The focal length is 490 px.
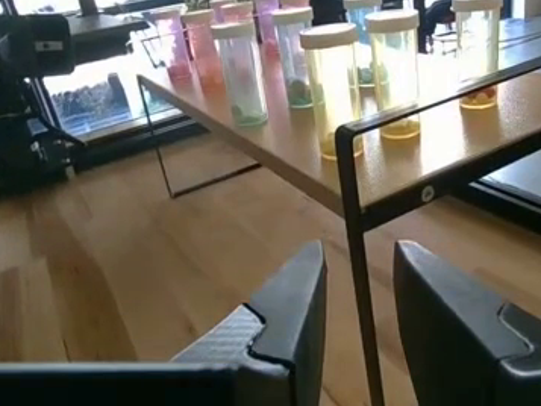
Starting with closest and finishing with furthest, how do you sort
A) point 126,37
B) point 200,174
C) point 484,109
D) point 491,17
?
point 491,17, point 484,109, point 200,174, point 126,37

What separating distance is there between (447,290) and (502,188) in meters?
0.41

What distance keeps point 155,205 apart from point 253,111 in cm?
30.9

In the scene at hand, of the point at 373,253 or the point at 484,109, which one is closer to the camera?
the point at 484,109

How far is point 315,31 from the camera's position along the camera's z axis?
9.33 inches

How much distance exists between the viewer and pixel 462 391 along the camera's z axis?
6.9 cm

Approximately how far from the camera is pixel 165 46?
46.6 centimetres

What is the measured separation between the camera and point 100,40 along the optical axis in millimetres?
1052

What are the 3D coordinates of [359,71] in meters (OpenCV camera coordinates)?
(0.065, -0.094, 0.343)

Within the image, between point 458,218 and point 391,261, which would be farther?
point 458,218

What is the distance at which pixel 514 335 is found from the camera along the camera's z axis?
0.06 metres

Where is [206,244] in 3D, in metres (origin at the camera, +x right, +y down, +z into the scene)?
(-0.060, 0.039, 0.485)

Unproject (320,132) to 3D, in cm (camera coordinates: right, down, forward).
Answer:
(2.7, -3.8, 26.0)

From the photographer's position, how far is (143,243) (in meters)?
0.51

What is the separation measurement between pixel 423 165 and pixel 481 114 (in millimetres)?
72

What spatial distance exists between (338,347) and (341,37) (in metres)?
0.21

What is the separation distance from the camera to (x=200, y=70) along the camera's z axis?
0.41 metres

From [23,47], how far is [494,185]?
48.5 centimetres

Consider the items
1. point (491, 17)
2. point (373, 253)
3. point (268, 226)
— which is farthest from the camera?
point (268, 226)

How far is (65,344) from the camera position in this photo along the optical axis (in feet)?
1.28

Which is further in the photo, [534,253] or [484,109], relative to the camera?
[534,253]

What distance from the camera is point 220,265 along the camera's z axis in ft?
1.48

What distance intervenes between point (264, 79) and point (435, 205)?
20.8cm
